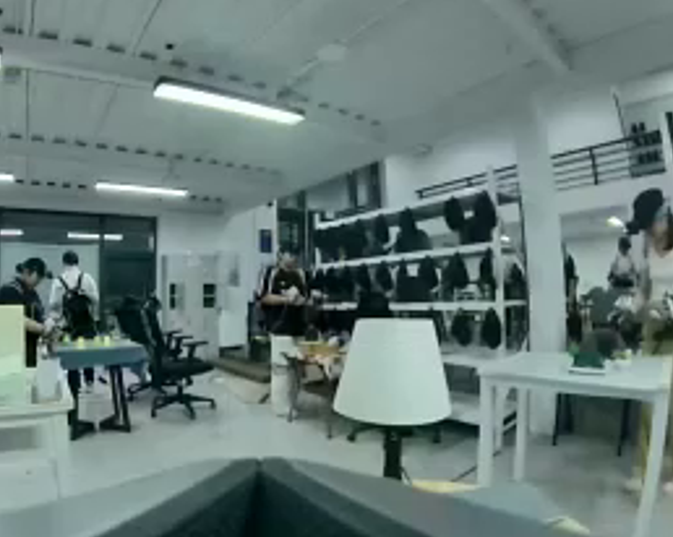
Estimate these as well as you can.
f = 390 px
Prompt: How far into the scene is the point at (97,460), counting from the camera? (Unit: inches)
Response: 87 in

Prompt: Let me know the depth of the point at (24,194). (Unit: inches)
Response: 149 in

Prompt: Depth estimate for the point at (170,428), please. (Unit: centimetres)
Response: 301 cm

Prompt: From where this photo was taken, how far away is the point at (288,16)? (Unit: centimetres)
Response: 234 cm

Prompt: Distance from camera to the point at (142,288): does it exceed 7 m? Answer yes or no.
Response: No

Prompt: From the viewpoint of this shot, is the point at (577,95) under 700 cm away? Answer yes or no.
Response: Yes

